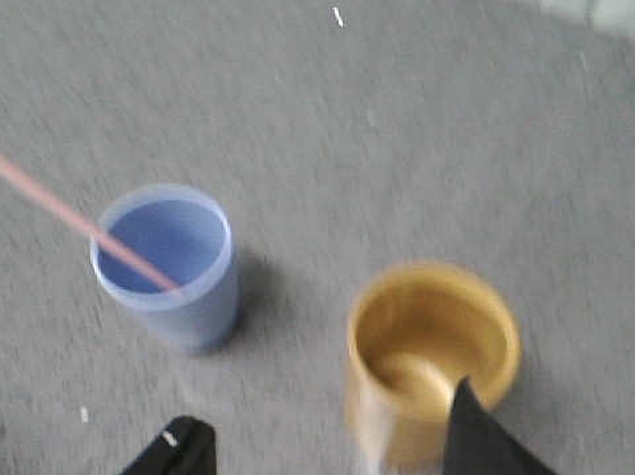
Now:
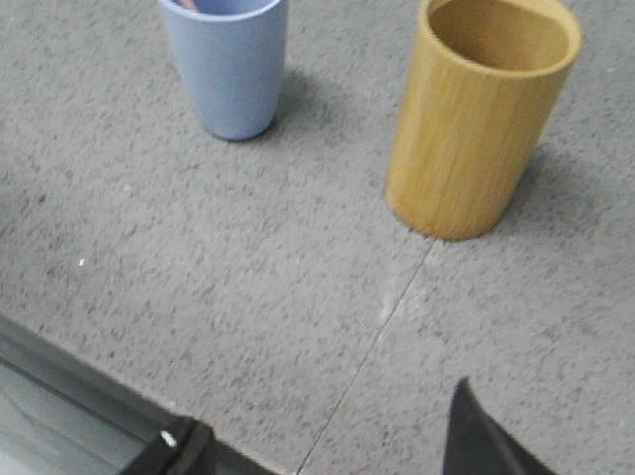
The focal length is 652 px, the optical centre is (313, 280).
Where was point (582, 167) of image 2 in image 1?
[549, 374]
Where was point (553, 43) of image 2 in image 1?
[493, 342]
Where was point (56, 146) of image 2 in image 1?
[17, 361]
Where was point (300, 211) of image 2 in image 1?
[256, 438]
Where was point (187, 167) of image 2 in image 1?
[145, 384]
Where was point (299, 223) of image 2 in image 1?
[253, 453]
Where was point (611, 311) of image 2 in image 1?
out of view
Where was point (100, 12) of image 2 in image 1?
[64, 183]
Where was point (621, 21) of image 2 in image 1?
[608, 171]
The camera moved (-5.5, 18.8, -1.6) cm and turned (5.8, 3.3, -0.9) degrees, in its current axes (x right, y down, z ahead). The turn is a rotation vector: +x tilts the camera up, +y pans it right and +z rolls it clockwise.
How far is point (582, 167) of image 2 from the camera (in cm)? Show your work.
Same point in image 1: (549, 374)
Lens distortion: small
Without the rotation = (549, 374) rotated by (-5.8, -3.3, 0.9) degrees = (510, 444)
Parallax in y = 444 - 167 = 277 px
Pixels from centre = 444 - 280 = 164 px
Depth = (focal length × move down - pixels from centre × move ahead) / parallax = (652 × 18.8 - 164 × (-1.6)) / 277 = (12257.6 - (-262.4)) / 277 = 12520 / 277 = 45.2 cm
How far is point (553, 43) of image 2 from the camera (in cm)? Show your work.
Same point in image 1: (493, 342)
Lens distortion: small
Without the rotation = (493, 342) rotated by (-5.8, -3.3, 0.9) degrees = (454, 411)
Parallax in y = 411 - 43 = 368 px
Pixels from centre = 411 - 280 = 131 px
Depth = (focal length × move down - pixels from centre × move ahead) / parallax = (652 × 18.8 - 131 × (-1.6)) / 368 = (12257.6 - (-209.6)) / 368 = 12467.2 / 368 = 33.9 cm
